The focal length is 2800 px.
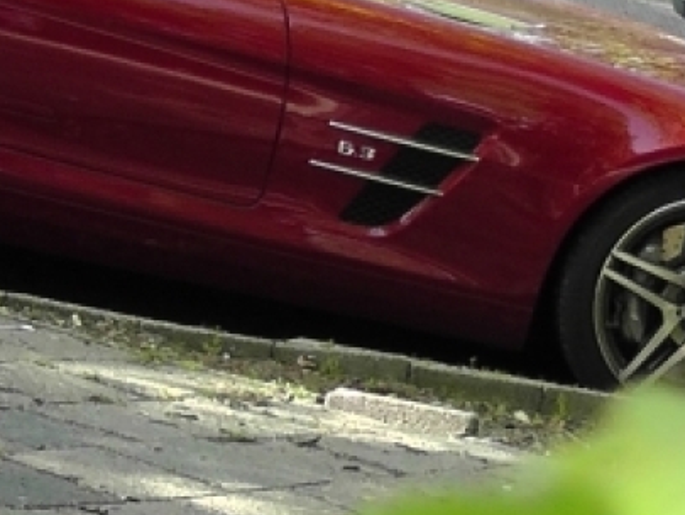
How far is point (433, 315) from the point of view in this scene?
23.2 ft

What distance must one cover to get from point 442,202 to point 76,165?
0.91 meters

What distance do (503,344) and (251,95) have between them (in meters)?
0.91

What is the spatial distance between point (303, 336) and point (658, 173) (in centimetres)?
123

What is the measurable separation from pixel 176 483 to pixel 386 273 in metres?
1.73

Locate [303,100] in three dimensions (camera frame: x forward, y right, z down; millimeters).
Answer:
(6889, -96, -386)

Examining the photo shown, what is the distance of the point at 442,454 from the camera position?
5988 millimetres

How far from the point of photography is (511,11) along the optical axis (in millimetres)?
7724

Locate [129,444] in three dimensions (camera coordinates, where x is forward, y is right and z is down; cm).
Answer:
(560, -43, 37)

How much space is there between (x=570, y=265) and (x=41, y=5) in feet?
4.78

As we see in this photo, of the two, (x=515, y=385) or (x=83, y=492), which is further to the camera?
(x=515, y=385)

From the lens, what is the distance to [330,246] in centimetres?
695

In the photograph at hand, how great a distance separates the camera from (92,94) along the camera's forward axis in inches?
271

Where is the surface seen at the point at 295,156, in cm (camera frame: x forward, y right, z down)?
(691, -12, -25)

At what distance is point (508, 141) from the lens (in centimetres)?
689

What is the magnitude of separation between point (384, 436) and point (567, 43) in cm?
159

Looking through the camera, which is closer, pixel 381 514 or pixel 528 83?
pixel 381 514

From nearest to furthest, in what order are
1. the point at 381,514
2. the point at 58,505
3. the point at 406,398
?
the point at 381,514, the point at 58,505, the point at 406,398

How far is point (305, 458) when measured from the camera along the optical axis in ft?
18.9

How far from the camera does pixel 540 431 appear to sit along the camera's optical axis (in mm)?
6362

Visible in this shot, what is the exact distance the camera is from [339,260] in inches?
274

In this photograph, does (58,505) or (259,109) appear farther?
(259,109)

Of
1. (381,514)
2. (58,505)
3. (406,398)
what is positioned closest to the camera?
(381,514)
